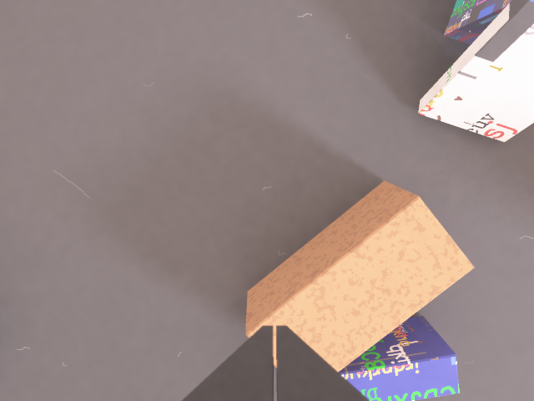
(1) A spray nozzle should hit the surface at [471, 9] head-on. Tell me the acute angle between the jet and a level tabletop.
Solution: 0°
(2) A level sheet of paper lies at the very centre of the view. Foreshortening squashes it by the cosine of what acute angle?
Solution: 10°
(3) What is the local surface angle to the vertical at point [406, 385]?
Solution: 90°
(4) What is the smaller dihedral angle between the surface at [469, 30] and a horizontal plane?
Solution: 90°
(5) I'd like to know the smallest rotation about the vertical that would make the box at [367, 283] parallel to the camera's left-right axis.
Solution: 40°
